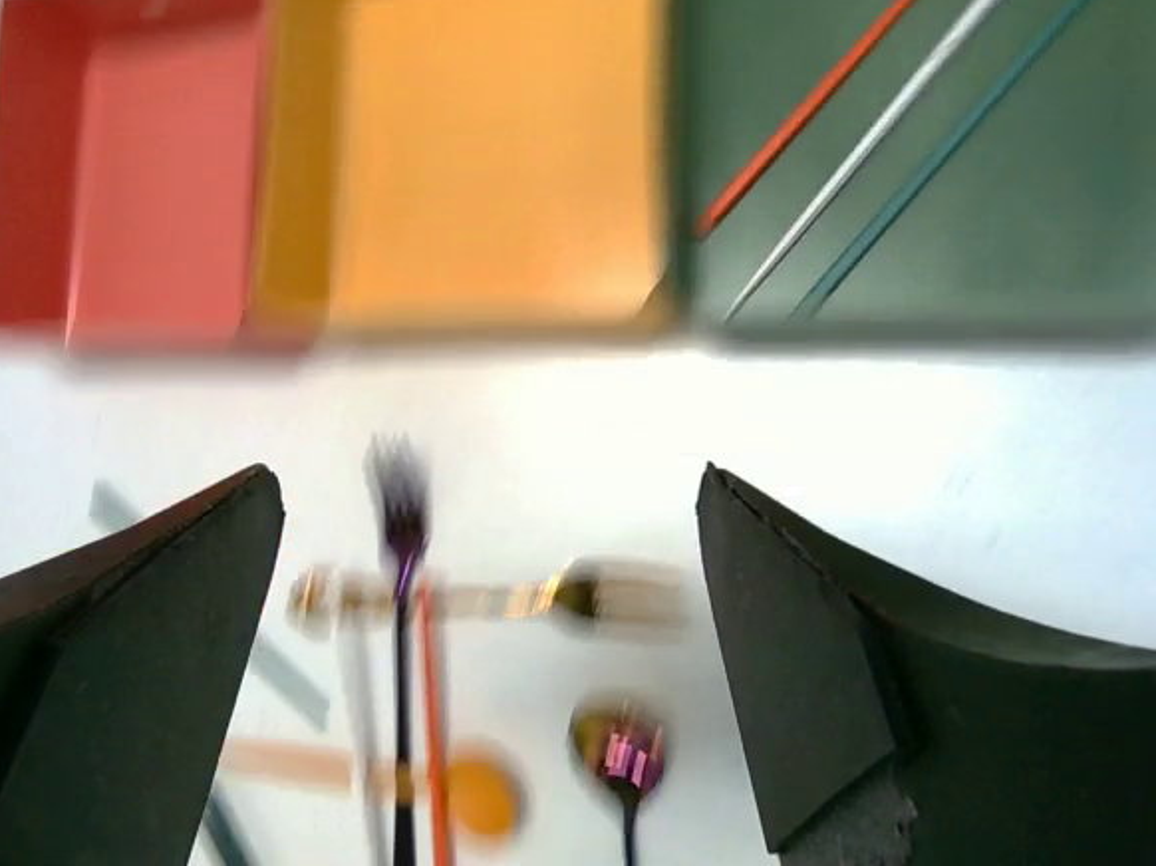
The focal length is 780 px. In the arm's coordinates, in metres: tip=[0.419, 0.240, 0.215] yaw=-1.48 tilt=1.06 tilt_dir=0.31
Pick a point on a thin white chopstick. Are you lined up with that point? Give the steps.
Thin white chopstick: pixel (932, 66)
Where the gripper would land if lowered vertically: (675, 499)
Gap right in the image ≈ 0.109 m
Gap up in the image ≈ 0.174 m
Image right, in the arm's axes = (cos(yaw), sin(yaw)) = (cos(-1.48), sin(-1.48)) = (0.091, -0.996)
Image up, in the arm's axes = (-sin(yaw), cos(yaw)) = (0.996, 0.091)
Move = gap right × image right + gap up × image up = 0.109 × (0.091, -0.996) + 0.174 × (0.996, 0.091) = (0.183, -0.093) m
New position = tip + move = (0.419, 0.240) + (0.183, -0.093) = (0.602, 0.147) m
Distance to move = √(0.183² + (-0.093)²) = 0.205 m
Lined up (within 0.02 m)? 0.205 ≥ 0.02, so no
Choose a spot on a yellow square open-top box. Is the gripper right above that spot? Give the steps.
Yellow square open-top box: pixel (465, 175)
Where the gripper would land if lowered vertically: (675, 499)
Gap right in the image ≈ -0.099 m
Gap up in the image ≈ 0.158 m
Image right, in the arm's axes = (cos(yaw), sin(yaw)) = (cos(-1.48), sin(-1.48)) = (0.091, -0.996)
Image up, in the arm's axes = (-sin(yaw), cos(yaw)) = (0.996, 0.091)
Move = gap right × image right + gap up × image up = -0.099 × (0.091, -0.996) + 0.158 × (0.996, 0.091) = (0.148, 0.113) m
New position = tip + move = (0.419, 0.240) + (0.148, 0.113) = (0.567, 0.353) m
Distance to move = √(0.148² + 0.113²) = 0.186 m
Lined up (within 0.02 m)? 0.186 ≥ 0.02, so no
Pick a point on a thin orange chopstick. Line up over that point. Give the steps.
Thin orange chopstick: pixel (841, 72)
Where the gripper would land if lowered vertically: (675, 499)
Gap right in the image ≈ 0.074 m
Gap up in the image ≈ 0.178 m
Image right, in the arm's axes = (cos(yaw), sin(yaw)) = (cos(-1.48), sin(-1.48)) = (0.091, -0.996)
Image up, in the arm's axes = (-sin(yaw), cos(yaw)) = (0.996, 0.091)
Move = gap right × image right + gap up × image up = 0.074 × (0.091, -0.996) + 0.178 × (0.996, 0.091) = (0.184, -0.058) m
New position = tip + move = (0.419, 0.240) + (0.184, -0.058) = (0.603, 0.182) m
Distance to move = √(0.184² + (-0.058)²) = 0.193 m
Lined up already (within 0.02 m)? 0.193 ≥ 0.02, so no
